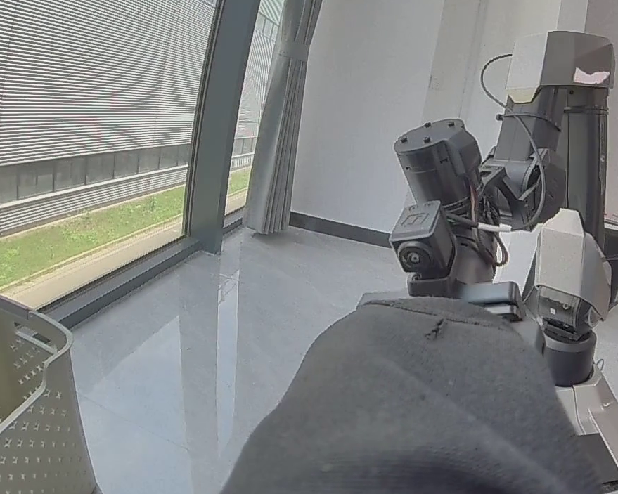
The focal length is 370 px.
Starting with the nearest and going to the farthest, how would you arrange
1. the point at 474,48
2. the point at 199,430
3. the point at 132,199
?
the point at 199,430 < the point at 132,199 < the point at 474,48

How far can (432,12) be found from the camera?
5.466 feet

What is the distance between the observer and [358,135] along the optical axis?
1998 millimetres

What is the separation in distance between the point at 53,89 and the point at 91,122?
0.182 metres

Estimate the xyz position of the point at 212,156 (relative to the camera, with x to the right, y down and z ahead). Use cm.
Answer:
(-43.8, -38.7, 161.8)

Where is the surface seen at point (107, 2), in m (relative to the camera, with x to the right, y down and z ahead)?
(-0.636, -0.666, 0.885)

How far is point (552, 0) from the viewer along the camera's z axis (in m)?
1.064

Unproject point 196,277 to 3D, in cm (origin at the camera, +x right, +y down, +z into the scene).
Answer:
(-46.0, 13.3, 154.8)

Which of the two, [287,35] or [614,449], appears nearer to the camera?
[614,449]

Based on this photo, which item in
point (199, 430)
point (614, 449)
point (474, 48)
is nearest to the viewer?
point (614, 449)

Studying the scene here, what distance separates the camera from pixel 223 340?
3.955ft

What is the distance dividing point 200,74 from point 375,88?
0.959 metres

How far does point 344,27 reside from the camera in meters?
1.822

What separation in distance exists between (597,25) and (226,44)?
234.1 centimetres

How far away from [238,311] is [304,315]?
9.29 inches

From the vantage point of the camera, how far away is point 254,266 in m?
1.723

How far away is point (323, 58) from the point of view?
1.910 metres

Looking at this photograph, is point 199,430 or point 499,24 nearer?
point 199,430

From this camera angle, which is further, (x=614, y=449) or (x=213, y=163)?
(x=213, y=163)

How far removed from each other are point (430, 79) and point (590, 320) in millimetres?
1783

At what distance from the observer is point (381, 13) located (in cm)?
174.3

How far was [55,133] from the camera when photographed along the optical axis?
0.906 m

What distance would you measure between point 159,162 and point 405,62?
136.7 cm
